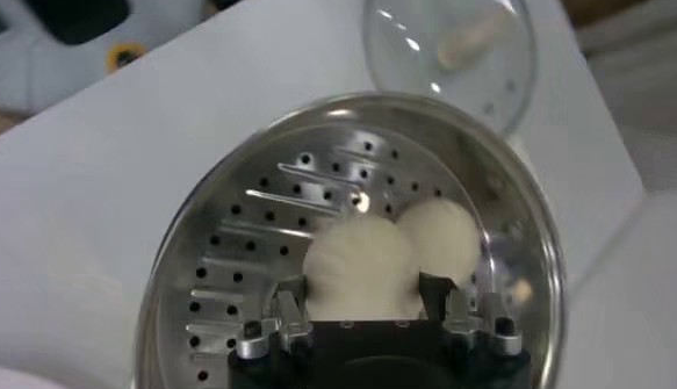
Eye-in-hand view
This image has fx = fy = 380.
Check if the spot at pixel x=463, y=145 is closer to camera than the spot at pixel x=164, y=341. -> No
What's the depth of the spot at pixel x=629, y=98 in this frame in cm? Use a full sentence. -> Looking through the camera, the spot at pixel x=629, y=98 is about 99.4 centimeters away.
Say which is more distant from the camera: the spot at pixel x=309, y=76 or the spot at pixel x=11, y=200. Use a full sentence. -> Of the two, the spot at pixel x=309, y=76 and the spot at pixel x=11, y=200, the farther is the spot at pixel x=309, y=76.
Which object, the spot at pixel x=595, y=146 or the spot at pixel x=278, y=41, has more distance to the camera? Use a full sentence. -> Looking at the spot at pixel x=595, y=146 and the spot at pixel x=278, y=41, the one further back is the spot at pixel x=595, y=146.
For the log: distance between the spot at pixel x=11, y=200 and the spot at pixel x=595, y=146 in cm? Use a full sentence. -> The 3D distance between the spot at pixel x=11, y=200 and the spot at pixel x=595, y=146 comes to 77.9 centimeters.
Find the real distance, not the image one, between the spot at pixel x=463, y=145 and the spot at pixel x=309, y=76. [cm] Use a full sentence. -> The direct distance between the spot at pixel x=463, y=145 and the spot at pixel x=309, y=76 works out to 22.9 centimeters.
